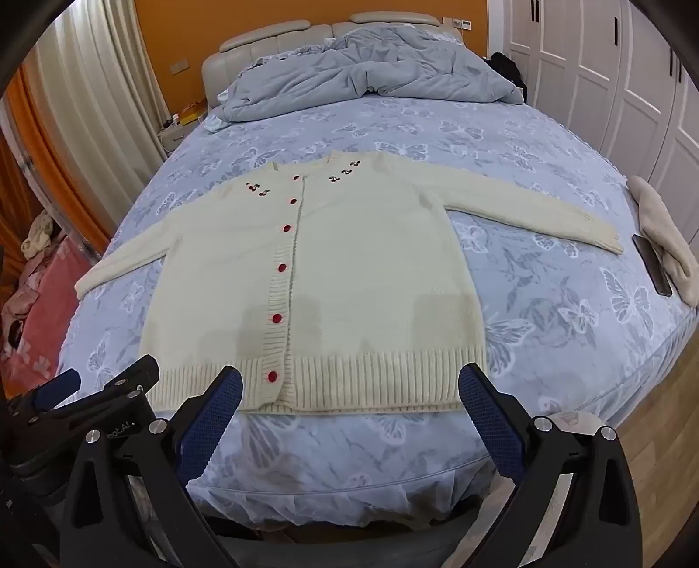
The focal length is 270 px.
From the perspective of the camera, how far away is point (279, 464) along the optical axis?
239 millimetres

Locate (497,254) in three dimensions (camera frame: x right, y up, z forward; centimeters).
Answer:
(21.9, 5.8, 36.2)

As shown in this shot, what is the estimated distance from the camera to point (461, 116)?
2.392 ft

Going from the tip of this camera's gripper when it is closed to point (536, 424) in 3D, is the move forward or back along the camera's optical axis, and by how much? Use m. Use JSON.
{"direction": "back", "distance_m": 0.067}

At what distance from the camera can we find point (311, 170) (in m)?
0.547

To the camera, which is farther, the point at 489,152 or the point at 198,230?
the point at 489,152

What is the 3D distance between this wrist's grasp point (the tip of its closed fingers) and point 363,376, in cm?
15.9

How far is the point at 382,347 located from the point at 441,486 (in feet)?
0.575

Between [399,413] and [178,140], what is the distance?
2.170 metres

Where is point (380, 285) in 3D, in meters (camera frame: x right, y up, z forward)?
(0.037, 0.010, 0.341)

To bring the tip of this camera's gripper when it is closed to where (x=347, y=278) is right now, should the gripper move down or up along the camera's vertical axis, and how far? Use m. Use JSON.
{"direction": "up", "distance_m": 0.055}

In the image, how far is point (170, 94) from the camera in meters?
1.383

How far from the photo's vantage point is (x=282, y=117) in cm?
86.3

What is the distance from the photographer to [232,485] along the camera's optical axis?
9.05 inches

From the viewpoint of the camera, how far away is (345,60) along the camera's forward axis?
1.028 meters

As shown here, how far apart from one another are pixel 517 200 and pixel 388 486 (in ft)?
1.706

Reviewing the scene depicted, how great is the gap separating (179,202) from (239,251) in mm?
357

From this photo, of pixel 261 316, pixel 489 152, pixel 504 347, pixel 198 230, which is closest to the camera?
pixel 504 347

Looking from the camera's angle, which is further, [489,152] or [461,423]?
[489,152]

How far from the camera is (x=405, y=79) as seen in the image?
0.847m

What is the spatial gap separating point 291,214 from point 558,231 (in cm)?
49.0

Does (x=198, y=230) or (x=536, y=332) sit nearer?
(x=536, y=332)

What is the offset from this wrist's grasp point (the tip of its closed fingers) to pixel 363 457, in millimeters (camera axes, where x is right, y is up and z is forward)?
(11, -131, 110)

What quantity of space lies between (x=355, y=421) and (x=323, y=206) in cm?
34.8

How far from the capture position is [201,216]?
0.490 metres

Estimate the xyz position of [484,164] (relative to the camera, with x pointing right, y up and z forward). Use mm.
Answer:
(306, 297, 520)

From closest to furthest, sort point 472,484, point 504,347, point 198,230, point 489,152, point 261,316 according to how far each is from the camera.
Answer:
1. point 472,484
2. point 504,347
3. point 261,316
4. point 198,230
5. point 489,152
